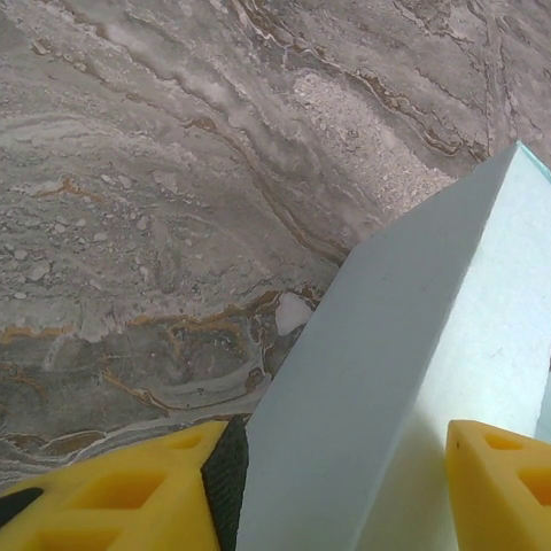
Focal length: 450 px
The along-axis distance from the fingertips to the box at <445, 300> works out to 3.0 cm.
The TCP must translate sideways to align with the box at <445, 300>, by 2.6 cm right.
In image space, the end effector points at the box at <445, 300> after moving up.
